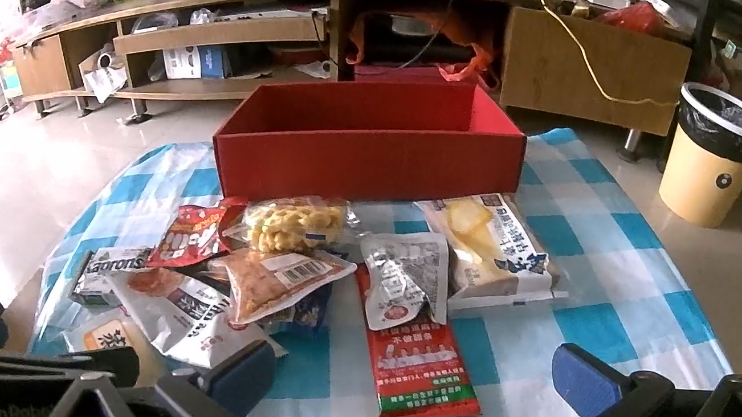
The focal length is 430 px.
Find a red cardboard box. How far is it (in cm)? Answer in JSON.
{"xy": [329, 140], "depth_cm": 35.3}
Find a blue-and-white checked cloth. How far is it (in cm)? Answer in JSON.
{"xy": [630, 307], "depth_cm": 31.3}
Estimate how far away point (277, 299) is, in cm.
25.1
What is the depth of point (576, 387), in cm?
11.2
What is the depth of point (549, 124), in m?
1.130
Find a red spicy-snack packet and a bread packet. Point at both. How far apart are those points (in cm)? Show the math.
Red spicy-snack packet: at (418, 367), depth ≈ 26.0 cm
Bread packet: at (500, 264), depth ≈ 31.1 cm
Offset in the image plane ≈ 8.8 cm
Depth offset = 31.1 - 26.0 = 5.1 cm
Straight-line distance = sqrt(offset in the image plane^2 + depth offset^2) = sqrt(8.8^2 + 5.1^2) = 10.2 cm
